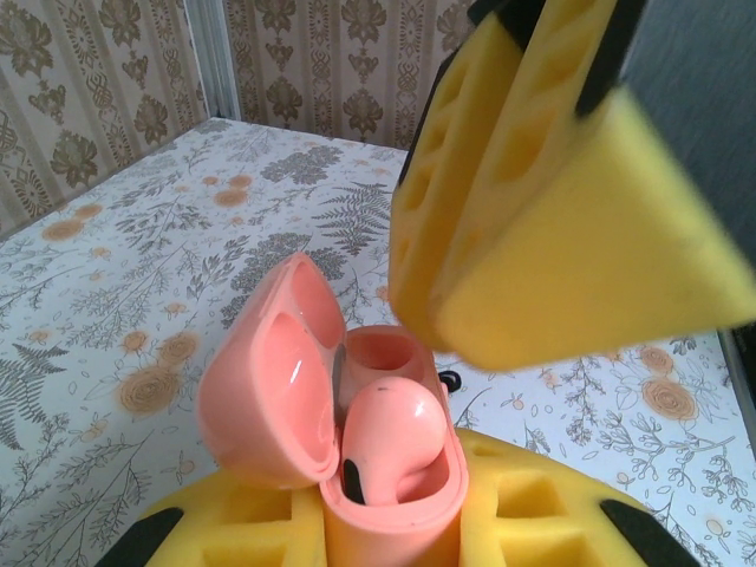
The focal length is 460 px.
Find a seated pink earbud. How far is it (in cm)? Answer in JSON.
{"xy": [395, 428], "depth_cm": 6.1}
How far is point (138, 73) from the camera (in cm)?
64.2
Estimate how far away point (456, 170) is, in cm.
8.5
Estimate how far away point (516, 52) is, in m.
0.090
